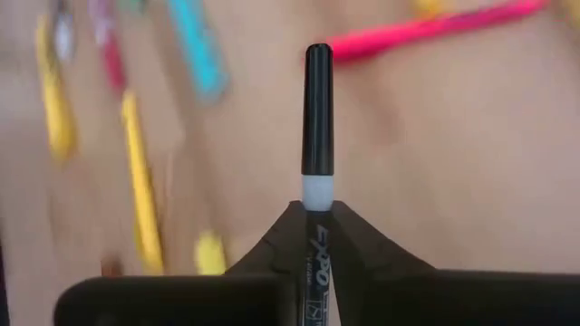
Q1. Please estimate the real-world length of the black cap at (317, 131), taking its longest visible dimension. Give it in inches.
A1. 1.8 inches

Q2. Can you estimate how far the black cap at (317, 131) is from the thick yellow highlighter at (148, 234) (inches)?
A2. 6.4 inches

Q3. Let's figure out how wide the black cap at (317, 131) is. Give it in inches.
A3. 0.4 inches

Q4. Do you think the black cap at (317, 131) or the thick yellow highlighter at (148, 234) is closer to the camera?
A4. the black cap

